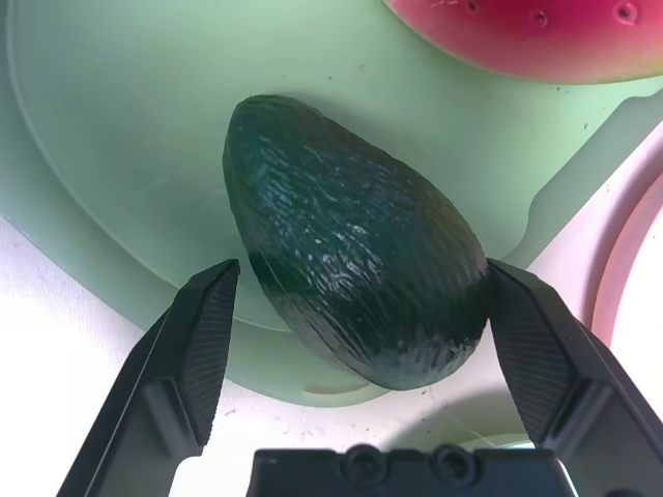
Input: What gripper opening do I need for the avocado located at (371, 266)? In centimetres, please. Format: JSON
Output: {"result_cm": 5.5}
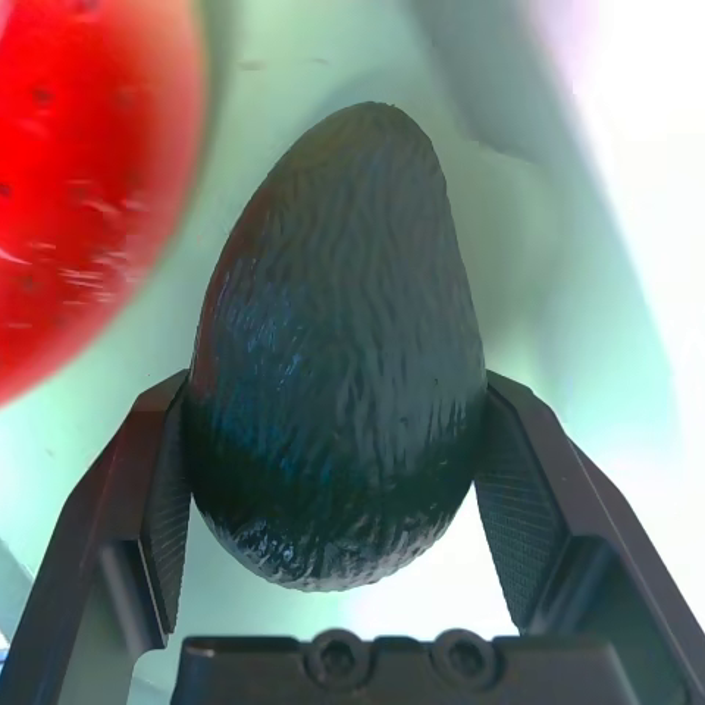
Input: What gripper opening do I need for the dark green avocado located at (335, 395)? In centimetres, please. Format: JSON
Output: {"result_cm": 4.8}
